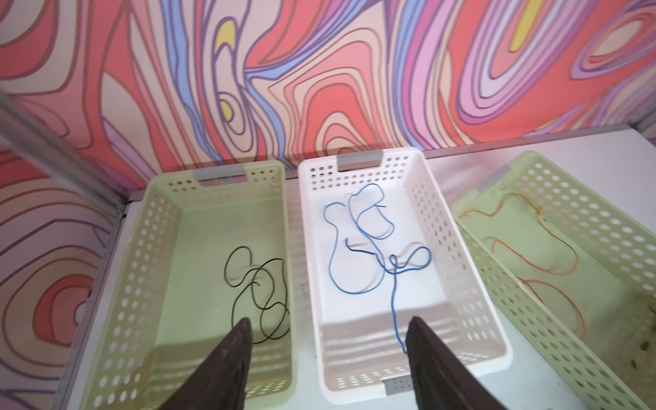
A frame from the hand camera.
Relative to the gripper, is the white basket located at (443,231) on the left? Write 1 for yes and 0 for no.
0

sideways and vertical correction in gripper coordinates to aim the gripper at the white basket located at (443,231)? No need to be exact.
Right by 17cm, down by 10cm.

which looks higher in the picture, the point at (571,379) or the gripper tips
The gripper tips.

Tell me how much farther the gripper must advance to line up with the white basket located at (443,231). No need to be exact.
22cm.

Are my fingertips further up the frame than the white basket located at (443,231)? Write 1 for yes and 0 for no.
0.

